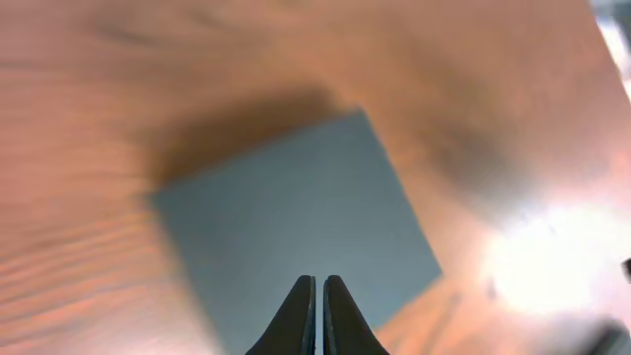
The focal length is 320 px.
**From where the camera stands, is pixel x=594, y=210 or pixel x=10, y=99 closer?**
Pixel x=10, y=99

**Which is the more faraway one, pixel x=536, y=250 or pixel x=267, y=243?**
Pixel x=536, y=250

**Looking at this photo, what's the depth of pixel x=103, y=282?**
About 0.273m

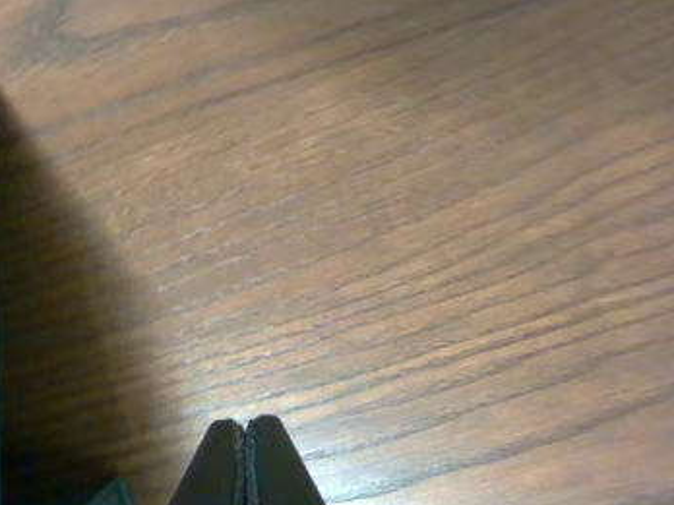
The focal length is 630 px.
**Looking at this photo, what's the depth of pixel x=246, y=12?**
About 0.225m

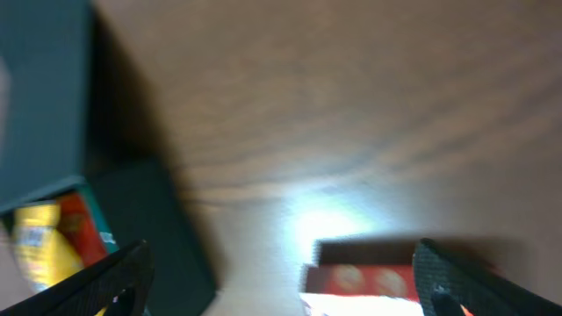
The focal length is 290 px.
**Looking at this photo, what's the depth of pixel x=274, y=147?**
About 0.245m

